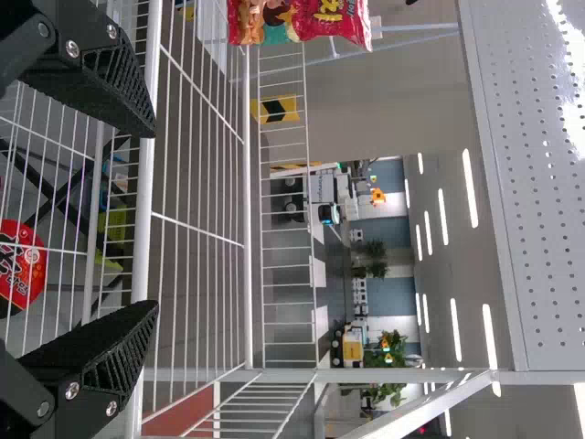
Query: Which is closer to where the photo was taken from, pixel (313, 91) or pixel (541, 91)?
Result: Pixel (541, 91).
Query: Quick one: depth of pixel (542, 126) in cm? Round it. Spell it out.
Result: Forty-nine centimetres.
Query: Depth of pixel (380, 130) from the viewer in cm? Round it. Spell it out.
Result: One hundred ninety-two centimetres.
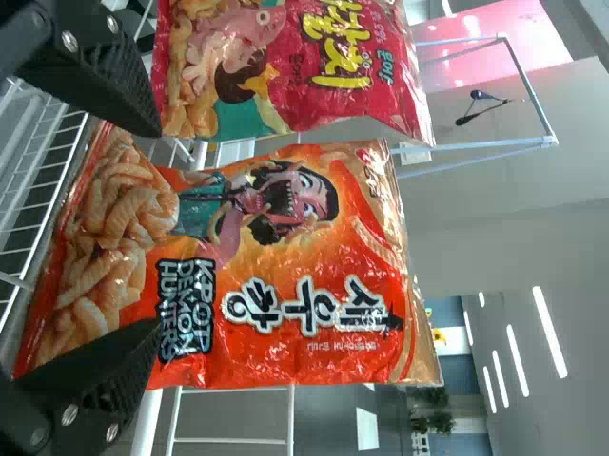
Query: Which is closer to where the photo was taken from, pixel (425, 139) or pixel (588, 256)?
Result: Pixel (425, 139).
Query: Quick one: depth of pixel (147, 193) in cm? Round it. Spell it out.
Result: Twenty centimetres.
Query: Depth of pixel (423, 234) from the viewer in cm? Round it. Spell it out.
Result: One hundred thirty-eight centimetres.
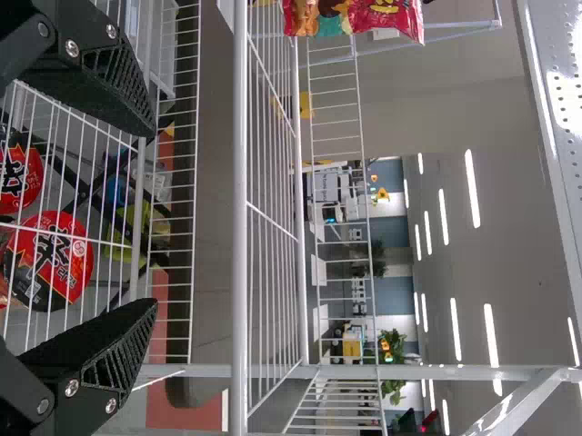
Query: Which is closer to where the photo was taken from, pixel (405, 126) or pixel (380, 71)?
Result: Pixel (380, 71).
Query: Quick one: depth of pixel (491, 66) in cm? Round it. Spell it out.
Result: One hundred forty-nine centimetres.
Query: Depth of pixel (463, 370) from the viewer in cm? Round it. Spell it out.
Result: Forty-five centimetres.
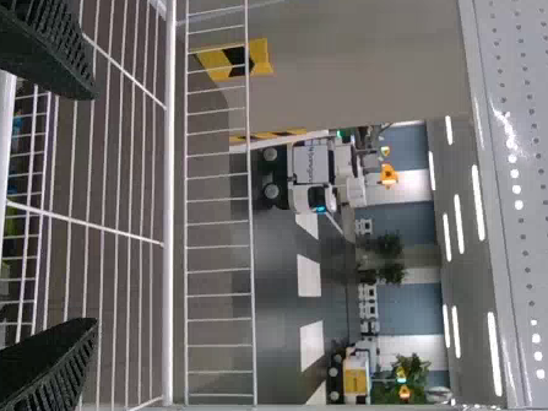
Query: Which is closer to where the photo was taken from, pixel (527, 25) or pixel (337, 44)?
Result: Pixel (527, 25).
Query: Quick one: depth of pixel (410, 57) in cm? Round it. Spell it out.
Result: One hundred sixty-nine centimetres.
Query: Depth of pixel (340, 90) from the viewer in cm? Round it. Spell it out.
Result: One hundred ninety-five centimetres.
